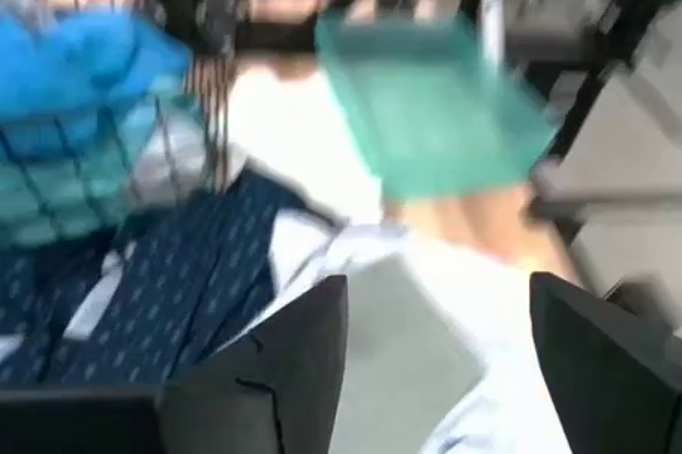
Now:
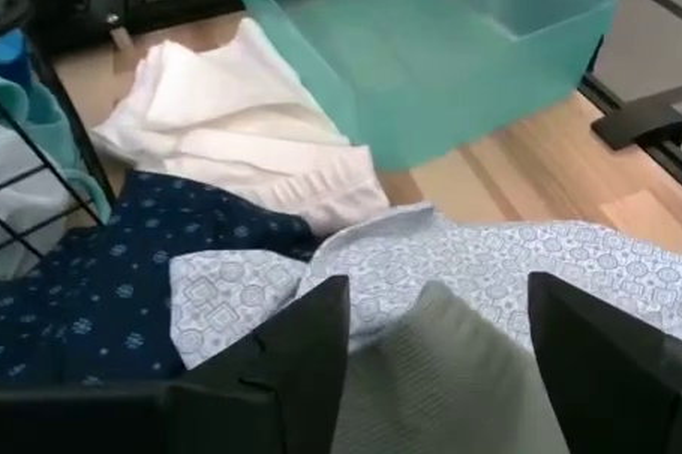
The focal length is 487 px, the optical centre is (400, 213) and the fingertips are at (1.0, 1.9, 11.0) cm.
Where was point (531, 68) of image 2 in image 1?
[494, 161]
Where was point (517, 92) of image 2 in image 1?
[482, 172]
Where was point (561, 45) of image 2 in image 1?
[515, 154]
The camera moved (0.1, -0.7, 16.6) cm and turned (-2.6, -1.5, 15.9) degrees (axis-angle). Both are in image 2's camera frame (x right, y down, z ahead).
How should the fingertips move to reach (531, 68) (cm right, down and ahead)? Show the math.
Same point in image 1: (494, 161)
Lens distortion: small
With the camera's turn undone = (494, 161) rotated by (2.6, 1.5, -15.9) degrees = (487, 113)
Disparity in y = 113 - 68 = 45 px
Pixels from centre = 113 - 213 = -100 px
Depth = (focal length * move down - pixels from centre * move ahead) / disparity = (487 * (-0.7) - (-100) * 16.6) / 45 = (-340.9 - (-1660)) / 45 = 1319.1 / 45 = 29.3 cm
Right of the camera = (x - centre x) * depth / focal length = (531 - 400) * 29.3 / 487 = 7.9 cm
Down from the camera = (y - centre y) * depth / focal length = (68 - 213) * 29.3 / 487 = -8.7 cm
Offset = (right, down, depth) - fingertips = (7.9, -8.7, 29.3) - (1.0, 1.9, 11.0) = (6.9, -10.6, 18.3) cm
Between the fingers? no
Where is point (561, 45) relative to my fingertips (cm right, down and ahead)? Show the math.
Same point in image 1: (515, 154)
Lens distortion: small
With the camera's turn undone = (515, 154) rotated by (2.6, 1.5, -15.9) degrees = (505, 100)
Disparity in x = 505 - 561 = -56 px
Pixels from centre = 505 - 400 = 105 px
Depth = (focal length * move right - pixels from centre * move ahead) / disparity = (487 * 0.1 - 105 * 16.6) / (-56) = (48.7 - 1743) / (-56) = -1694.3 / (-56) = 30.3 cm
Right of the camera = (x - centre x) * depth / focal length = (561 - 400) * 30.3 / 487 = 10.0 cm
Down from the camera = (y - centre y) * depth / focal length = (45 - 213) * 30.3 / 487 = -10.5 cm
Offset = (right, down, depth) - fingertips = (10.0, -10.5, 30.3) - (1.0, 1.9, 11.0) = (9.0, -12.4, 19.3) cm
Between the fingers? no
